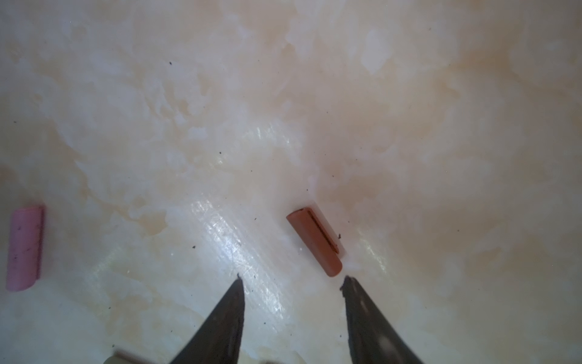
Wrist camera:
Looking through the camera, the brown pen cap is about 118mm away.
Edge to edge, the brown pen cap spans 15mm.
Measured end to end, the brown pen cap is approximately 42mm.
